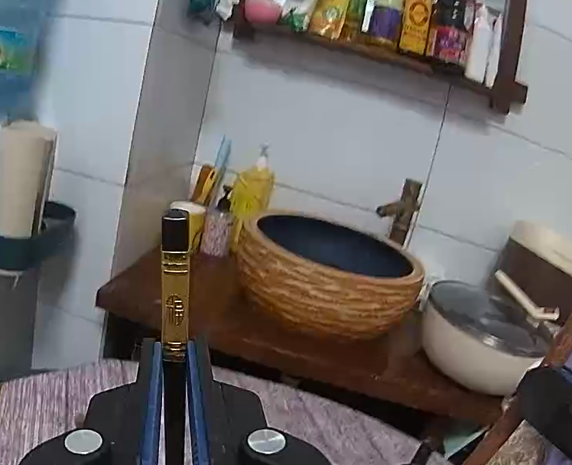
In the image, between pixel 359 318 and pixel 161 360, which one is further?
pixel 359 318

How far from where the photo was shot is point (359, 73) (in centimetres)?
109.1

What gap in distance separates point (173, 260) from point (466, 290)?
3.008ft

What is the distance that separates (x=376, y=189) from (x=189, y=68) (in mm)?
531

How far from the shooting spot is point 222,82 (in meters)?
1.129

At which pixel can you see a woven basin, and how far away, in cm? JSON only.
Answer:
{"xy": [330, 271], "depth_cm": 77.3}

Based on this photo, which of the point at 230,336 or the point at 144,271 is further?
the point at 144,271

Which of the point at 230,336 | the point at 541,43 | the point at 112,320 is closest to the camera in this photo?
the point at 230,336

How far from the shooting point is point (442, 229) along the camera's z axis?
3.797ft

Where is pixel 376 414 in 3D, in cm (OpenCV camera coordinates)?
(17.6, 32.2, 79.8)

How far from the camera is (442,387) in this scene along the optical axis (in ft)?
2.579

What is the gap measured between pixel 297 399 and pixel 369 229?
2.012ft

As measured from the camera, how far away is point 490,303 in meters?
0.879

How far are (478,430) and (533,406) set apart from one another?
2.576 feet

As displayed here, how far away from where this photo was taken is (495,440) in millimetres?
140

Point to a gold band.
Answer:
(173, 286)

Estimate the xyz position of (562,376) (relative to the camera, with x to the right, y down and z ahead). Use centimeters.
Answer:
(8.7, 4.2, 12.1)

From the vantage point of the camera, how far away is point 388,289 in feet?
2.602

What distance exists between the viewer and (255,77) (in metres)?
1.118
